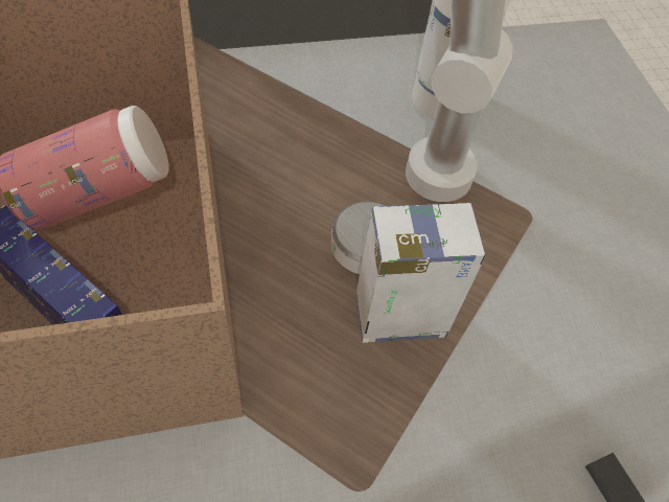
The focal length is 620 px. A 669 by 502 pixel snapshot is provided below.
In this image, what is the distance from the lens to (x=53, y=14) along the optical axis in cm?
62.3

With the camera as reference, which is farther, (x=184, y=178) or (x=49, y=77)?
(x=184, y=178)

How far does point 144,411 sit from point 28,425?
9.3 centimetres

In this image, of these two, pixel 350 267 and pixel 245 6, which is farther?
pixel 245 6

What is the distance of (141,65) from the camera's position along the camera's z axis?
694 mm

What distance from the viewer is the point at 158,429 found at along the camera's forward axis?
0.591 m

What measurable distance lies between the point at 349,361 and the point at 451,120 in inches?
11.11

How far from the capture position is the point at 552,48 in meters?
0.956

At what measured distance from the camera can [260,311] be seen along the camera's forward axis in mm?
674

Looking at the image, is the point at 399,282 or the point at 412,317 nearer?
the point at 399,282

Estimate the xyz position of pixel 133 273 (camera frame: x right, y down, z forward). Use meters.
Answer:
(-0.221, 0.025, 0.686)

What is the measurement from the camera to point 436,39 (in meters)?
0.763

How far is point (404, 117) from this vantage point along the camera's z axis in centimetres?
85.3

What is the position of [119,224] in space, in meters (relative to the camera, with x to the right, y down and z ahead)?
(-0.248, -0.031, 0.721)

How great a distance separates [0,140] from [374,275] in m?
0.493

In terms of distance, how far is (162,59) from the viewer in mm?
692

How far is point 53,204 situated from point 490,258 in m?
0.472

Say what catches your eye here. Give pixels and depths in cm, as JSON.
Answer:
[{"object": "jar", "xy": [83, 167], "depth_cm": 56.7}, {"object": "box", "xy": [48, 276], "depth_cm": 57.2}]
